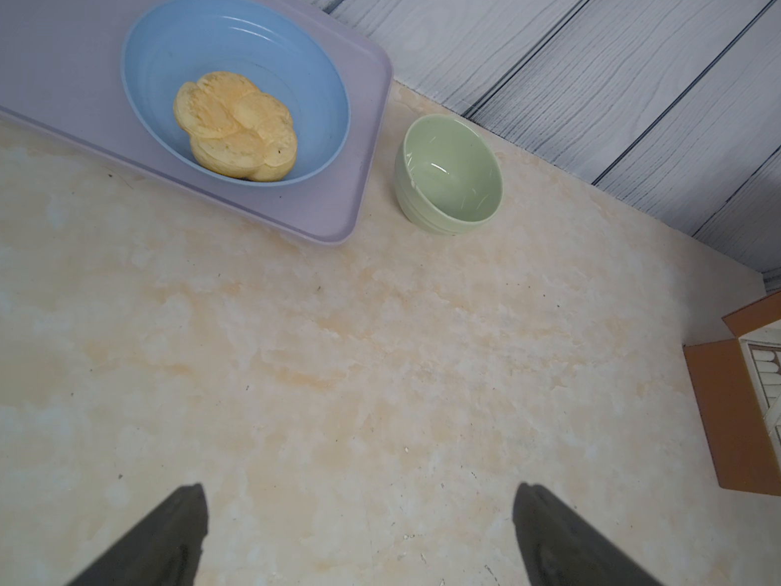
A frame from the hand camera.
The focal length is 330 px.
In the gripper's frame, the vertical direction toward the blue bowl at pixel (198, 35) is up.
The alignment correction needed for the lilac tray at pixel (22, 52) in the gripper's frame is 26 centimeters left and 13 centimeters up.
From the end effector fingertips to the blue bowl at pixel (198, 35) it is 39 centimeters.
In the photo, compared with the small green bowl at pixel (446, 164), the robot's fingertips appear lower.
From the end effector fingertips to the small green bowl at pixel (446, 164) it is 34 centimeters.
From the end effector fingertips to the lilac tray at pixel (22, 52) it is 39 centimeters.
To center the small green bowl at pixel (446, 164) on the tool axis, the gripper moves 10 centimeters right and 5 centimeters up.
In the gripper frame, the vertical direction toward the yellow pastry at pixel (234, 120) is up.
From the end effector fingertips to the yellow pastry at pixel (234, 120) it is 28 centimeters.
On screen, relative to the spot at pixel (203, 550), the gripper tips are higher.
